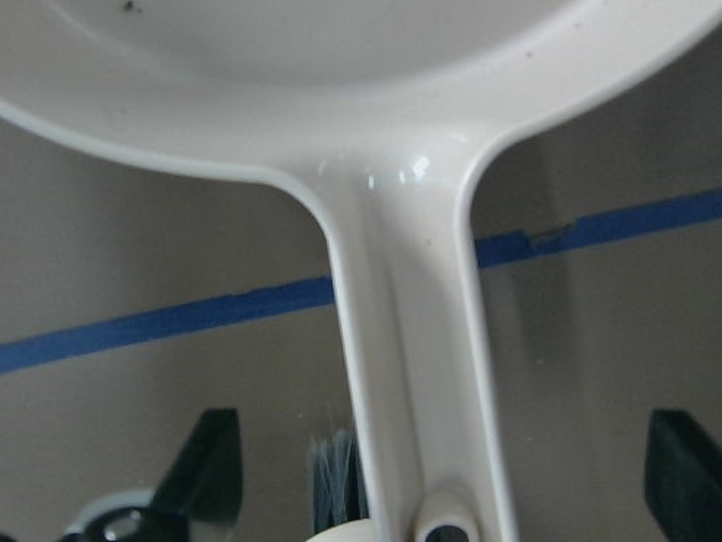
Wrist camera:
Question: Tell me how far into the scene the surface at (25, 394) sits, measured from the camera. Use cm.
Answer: 22.0

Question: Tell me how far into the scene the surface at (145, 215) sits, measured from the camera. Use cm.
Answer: 20.6

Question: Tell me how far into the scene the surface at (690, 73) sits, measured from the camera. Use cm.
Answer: 19.6

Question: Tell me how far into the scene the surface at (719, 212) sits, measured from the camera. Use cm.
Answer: 20.6

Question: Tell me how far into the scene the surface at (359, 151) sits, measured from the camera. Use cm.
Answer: 17.7

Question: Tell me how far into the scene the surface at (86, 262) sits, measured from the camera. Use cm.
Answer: 21.0

